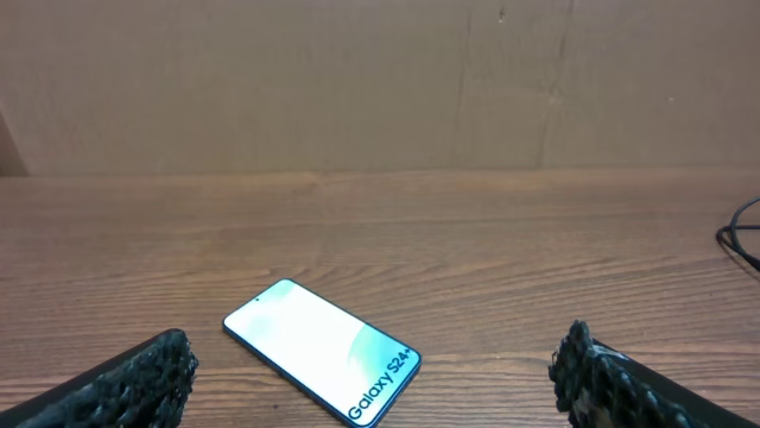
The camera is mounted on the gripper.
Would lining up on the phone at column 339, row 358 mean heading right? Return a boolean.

False

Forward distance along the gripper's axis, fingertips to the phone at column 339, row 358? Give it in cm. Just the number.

14.2

